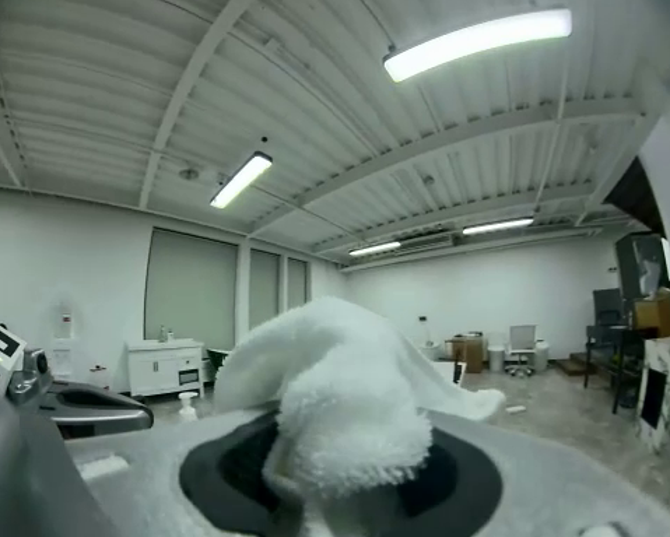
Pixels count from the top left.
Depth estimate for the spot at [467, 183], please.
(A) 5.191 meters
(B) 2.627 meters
B

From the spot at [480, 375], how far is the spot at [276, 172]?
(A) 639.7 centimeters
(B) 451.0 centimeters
B

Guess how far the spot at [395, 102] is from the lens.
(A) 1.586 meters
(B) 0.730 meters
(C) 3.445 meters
A

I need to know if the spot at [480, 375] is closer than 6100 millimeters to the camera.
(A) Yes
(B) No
A

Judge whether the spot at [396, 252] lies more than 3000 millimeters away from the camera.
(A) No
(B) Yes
B

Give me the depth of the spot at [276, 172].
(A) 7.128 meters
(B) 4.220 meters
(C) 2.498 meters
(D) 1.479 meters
C

